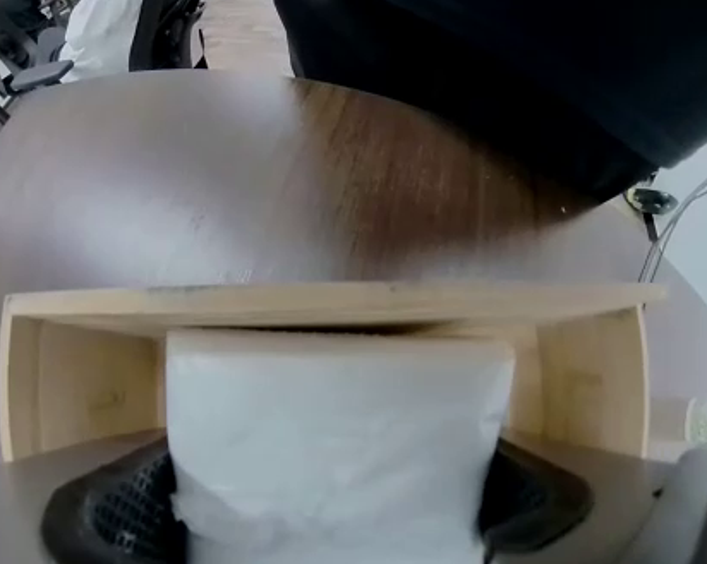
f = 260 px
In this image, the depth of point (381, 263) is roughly 5.5 inches.
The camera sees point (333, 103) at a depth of 6.7 inches.
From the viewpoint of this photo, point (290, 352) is 2.5 inches away.
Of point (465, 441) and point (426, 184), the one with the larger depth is point (426, 184).
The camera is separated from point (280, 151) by 5.9 inches.
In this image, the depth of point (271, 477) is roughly 2.3 inches.
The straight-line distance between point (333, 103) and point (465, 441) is 8.2 inches.
